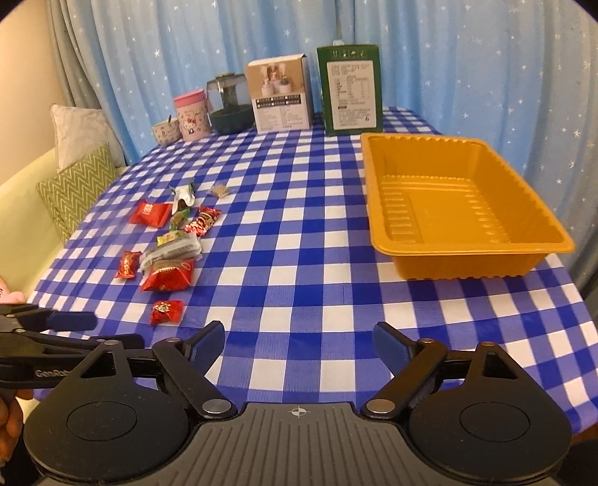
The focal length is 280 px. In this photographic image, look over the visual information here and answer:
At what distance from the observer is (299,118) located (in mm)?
609

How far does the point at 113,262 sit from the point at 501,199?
1.811ft

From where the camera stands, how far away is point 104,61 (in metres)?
0.88

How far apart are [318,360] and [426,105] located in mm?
863

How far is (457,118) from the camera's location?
712 mm

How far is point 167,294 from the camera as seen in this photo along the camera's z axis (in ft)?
0.95

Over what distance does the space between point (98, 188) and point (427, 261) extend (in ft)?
4.48

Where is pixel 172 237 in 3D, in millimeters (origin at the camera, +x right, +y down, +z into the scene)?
(-169, -28, 348)

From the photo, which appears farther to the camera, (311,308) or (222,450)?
(311,308)

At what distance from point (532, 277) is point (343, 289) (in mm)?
220

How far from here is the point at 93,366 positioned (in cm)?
6.5

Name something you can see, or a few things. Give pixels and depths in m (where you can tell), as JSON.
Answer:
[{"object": "green box", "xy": [351, 93], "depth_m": 0.493}, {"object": "small bowl", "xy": [164, 131], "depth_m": 0.696}, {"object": "white box", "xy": [282, 97], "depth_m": 0.579}, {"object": "dark green pot", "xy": [228, 104], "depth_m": 0.654}, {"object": "empty orange tray", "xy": [474, 243]}, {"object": "pink cup", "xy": [191, 116], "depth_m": 0.663}]

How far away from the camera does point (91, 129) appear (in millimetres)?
1019

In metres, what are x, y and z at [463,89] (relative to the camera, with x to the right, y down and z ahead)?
(0.512, -0.522, 0.634)

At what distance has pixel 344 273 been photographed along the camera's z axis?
28.0cm

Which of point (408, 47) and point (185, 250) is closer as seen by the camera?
point (185, 250)

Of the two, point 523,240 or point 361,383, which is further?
point 523,240

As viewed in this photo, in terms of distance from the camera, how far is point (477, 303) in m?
0.23
